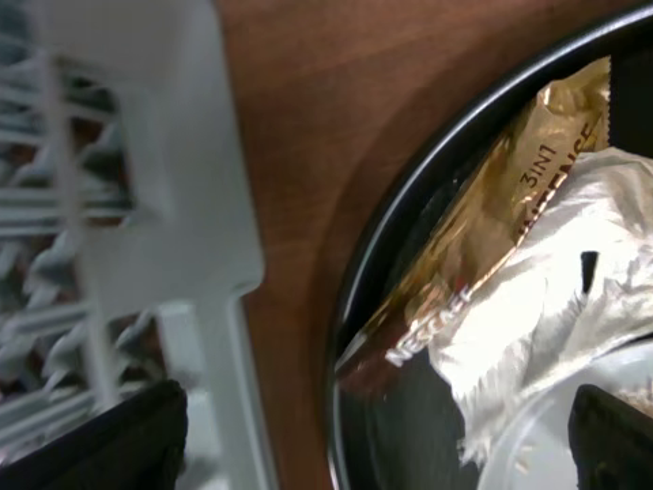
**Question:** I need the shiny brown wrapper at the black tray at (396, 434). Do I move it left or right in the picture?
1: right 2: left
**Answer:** 2: left

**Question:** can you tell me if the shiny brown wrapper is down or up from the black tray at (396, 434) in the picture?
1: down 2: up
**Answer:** 2: up

